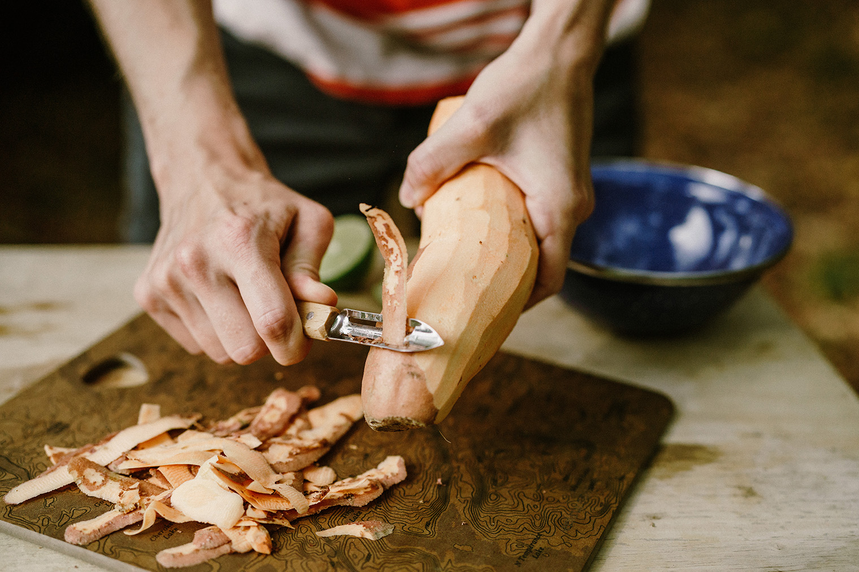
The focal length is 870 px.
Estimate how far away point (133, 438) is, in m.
0.433
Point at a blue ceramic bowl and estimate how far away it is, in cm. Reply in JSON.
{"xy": [669, 245], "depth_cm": 59.0}
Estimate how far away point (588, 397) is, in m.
0.489
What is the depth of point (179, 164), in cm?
46.2
